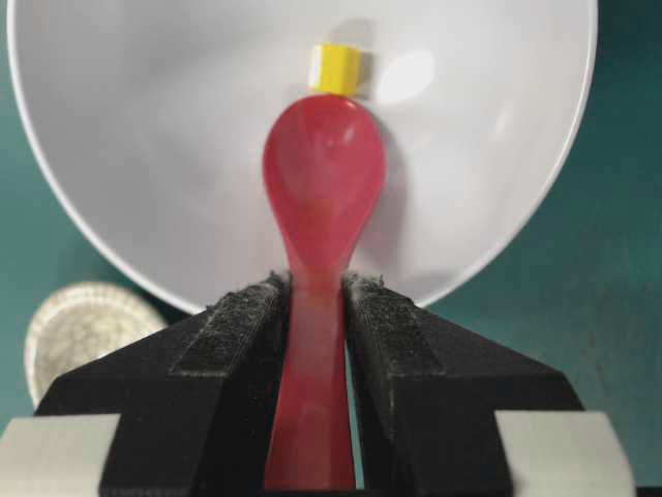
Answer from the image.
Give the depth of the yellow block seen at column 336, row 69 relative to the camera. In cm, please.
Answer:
22
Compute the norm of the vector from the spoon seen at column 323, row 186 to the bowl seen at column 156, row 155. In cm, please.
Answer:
6
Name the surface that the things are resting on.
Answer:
A dark green surface
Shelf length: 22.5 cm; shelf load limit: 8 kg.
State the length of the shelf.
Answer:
The shelf is 22.5 cm long.
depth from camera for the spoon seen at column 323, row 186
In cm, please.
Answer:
21
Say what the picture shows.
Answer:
A gripper holds a red spoon in a white bowl, next to a small yellow block.
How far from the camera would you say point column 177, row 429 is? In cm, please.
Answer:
8
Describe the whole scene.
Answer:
A black gripper with pale parts at its edges holds a red spoon, whose head is inside a large white bowl. A small yellow block sits in the bowl just beyond the tip of the spoon. The bowl rests on a dark green surface, with a smaller, round, cream-coloured object partly visible at the lower left.
